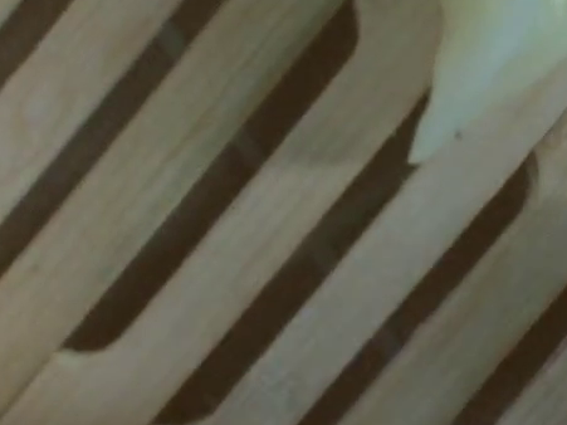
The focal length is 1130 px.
depth of the steamer seen at x=101, y=140
Use cm.
13.6 centimeters.
depth of the surface at x=415, y=355
Use cm.
13.8 centimeters.
depth of the surface at x=537, y=43
Use cm.
12.2 centimeters.
depth of the surface at x=374, y=122
Use cm.
13.5 centimeters.
depth of the surface at x=260, y=326
Use cm.
13.8 centimeters.
depth of the surface at x=209, y=34
Use cm.
13.5 centimeters.
